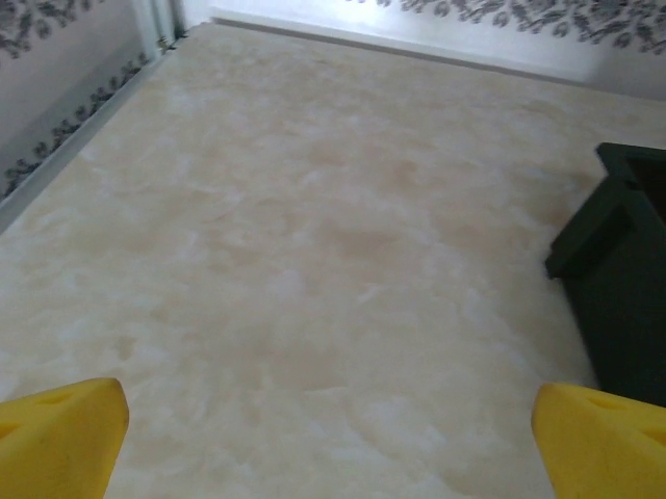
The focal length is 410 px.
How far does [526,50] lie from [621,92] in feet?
0.38

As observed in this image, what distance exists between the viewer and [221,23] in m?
0.47

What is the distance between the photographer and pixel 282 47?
424mm

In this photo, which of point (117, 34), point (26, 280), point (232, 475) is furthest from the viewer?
point (117, 34)

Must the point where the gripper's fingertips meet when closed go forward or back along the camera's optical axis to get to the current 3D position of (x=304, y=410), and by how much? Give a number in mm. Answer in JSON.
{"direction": "forward", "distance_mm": 106}

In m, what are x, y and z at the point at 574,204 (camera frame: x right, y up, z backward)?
(0.189, 0.037, -0.308)

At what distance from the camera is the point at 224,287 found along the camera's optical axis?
0.24 m

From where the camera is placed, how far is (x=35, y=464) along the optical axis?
0.218ft

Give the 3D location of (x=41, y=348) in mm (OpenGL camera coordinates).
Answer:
(-147, -49, -208)

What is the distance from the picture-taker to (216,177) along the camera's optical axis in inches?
11.70

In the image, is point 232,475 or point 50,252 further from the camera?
point 50,252

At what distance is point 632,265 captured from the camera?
19.8 cm

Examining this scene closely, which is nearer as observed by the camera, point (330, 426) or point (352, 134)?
point (330, 426)

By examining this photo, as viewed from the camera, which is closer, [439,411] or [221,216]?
[439,411]

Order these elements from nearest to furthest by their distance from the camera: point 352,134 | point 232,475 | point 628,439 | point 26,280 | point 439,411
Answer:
point 628,439 → point 232,475 → point 439,411 → point 26,280 → point 352,134

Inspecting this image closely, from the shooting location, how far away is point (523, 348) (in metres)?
0.23

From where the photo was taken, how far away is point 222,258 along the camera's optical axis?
0.25 metres

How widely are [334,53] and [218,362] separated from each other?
346mm

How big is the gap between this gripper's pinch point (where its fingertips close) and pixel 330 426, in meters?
0.11

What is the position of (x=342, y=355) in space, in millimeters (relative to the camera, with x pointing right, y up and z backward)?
(9, -55, -219)

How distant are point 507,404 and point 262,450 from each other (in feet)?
0.41

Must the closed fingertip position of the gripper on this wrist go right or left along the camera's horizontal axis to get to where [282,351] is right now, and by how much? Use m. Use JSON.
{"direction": "left", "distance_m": 0.024}

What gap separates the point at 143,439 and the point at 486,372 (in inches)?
6.85

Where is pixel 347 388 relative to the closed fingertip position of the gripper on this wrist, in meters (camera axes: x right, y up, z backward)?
(0.010, -0.035, -0.114)

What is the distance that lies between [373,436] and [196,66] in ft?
1.19

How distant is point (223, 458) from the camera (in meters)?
0.18

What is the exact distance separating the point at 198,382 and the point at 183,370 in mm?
10
